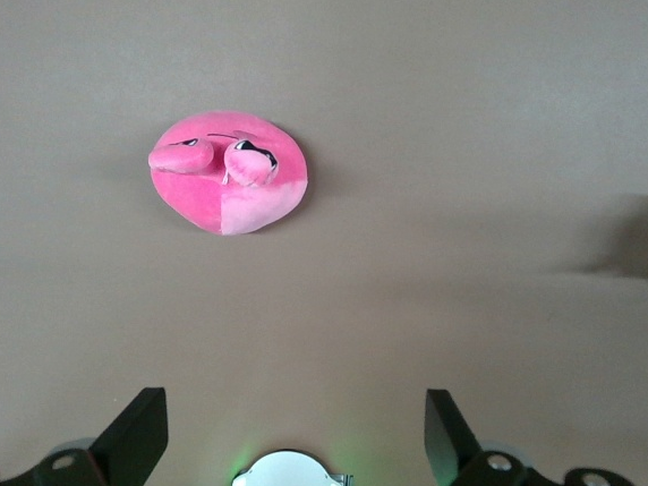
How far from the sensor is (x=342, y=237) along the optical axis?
0.620 meters

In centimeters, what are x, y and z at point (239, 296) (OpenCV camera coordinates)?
(-12.4, 7.8, 64.4)

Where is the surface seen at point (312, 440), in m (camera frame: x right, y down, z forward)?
(-0.019, 0.316, 0.695)

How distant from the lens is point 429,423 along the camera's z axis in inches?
5.72

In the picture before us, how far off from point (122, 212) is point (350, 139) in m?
0.336

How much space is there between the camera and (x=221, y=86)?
581 millimetres

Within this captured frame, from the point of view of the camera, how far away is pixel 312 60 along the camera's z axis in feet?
1.871

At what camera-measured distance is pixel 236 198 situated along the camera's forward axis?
47.9 cm

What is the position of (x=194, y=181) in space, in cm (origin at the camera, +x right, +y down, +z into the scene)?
(-13.7, -6.5, 46.5)

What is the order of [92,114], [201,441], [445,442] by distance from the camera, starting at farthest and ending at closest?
[201,441], [92,114], [445,442]

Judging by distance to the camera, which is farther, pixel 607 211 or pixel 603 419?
pixel 603 419

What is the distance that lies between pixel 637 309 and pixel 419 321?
1.028ft

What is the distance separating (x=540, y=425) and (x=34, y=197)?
0.830 m

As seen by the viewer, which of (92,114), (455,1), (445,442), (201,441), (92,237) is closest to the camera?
(445,442)

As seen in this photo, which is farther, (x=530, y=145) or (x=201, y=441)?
(x=201, y=441)

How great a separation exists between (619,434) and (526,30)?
0.614 m

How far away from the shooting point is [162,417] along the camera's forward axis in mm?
147

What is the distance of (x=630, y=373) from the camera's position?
64.9 centimetres

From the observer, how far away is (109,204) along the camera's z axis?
2.035 ft

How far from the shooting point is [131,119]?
23.35 inches

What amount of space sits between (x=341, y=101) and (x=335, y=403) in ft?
1.469

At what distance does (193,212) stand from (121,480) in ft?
1.335
